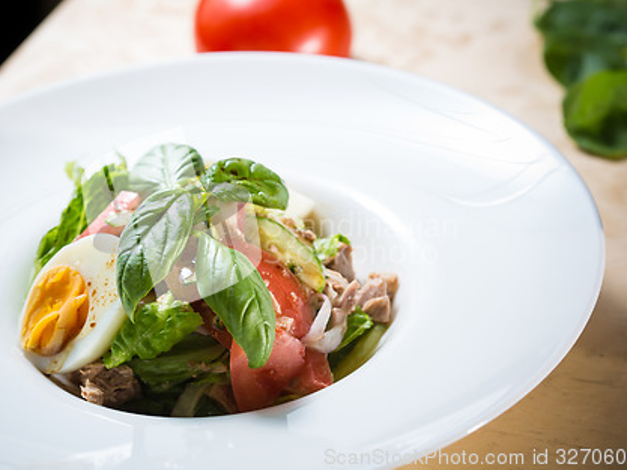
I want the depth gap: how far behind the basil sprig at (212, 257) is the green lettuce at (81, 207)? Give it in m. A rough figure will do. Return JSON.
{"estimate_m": 0.07}
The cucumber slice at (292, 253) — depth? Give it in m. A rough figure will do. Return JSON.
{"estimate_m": 0.41}
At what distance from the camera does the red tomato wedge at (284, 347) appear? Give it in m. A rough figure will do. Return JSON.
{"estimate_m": 0.39}
